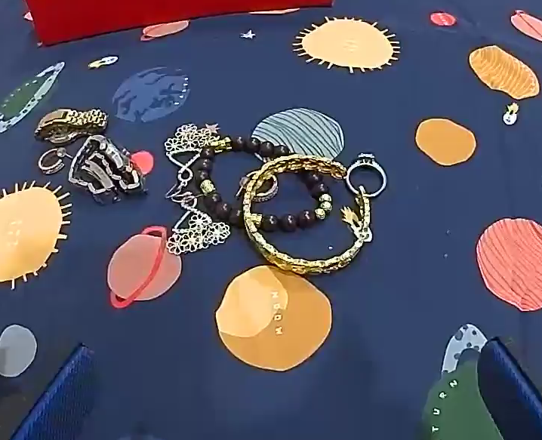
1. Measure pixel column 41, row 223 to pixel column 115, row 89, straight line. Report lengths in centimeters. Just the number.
11
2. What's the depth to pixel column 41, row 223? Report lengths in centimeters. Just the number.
23
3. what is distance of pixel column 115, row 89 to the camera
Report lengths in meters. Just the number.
0.29
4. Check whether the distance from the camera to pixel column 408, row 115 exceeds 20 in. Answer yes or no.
No
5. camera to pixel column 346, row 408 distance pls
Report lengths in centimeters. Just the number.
16
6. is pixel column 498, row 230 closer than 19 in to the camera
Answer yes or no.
Yes
